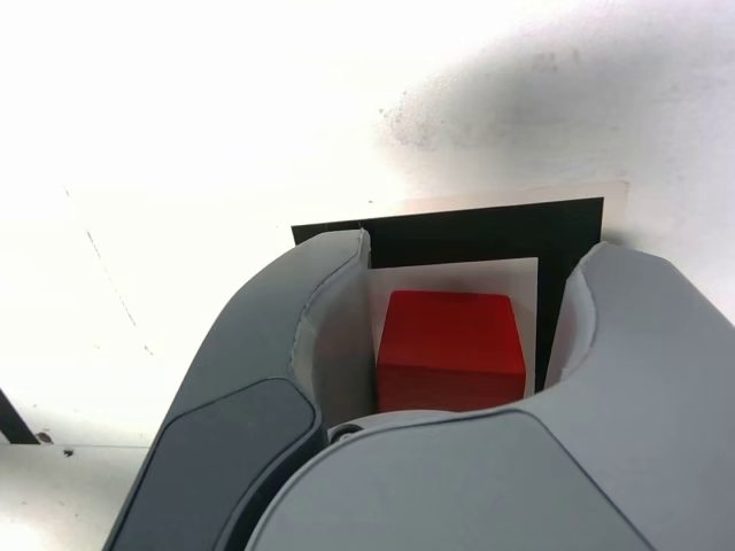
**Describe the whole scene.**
A grey gripper reaches down over a worn white surface, with its two fingers open on either side of a red cube. The cube sits on a white area framed by a thick black square border. The surface is brightly lit on the left and has a few scuffs and dark marks.

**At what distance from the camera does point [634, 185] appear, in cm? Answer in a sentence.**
The z-distance from the camera to point [634, 185] is 12.8 cm.

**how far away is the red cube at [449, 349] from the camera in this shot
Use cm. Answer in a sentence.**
From the lens, the red cube at [449, 349] is about 12.7 cm away.

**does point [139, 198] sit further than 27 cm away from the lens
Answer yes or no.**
no

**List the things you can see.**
Grey gripper, red cube, black-bordered square, white surface

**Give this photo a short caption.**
Gripper over a red cube

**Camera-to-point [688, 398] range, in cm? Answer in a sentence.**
The scene depth at point [688, 398] is 6.1 cm.

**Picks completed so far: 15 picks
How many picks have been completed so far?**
15 picks have been completed so far.

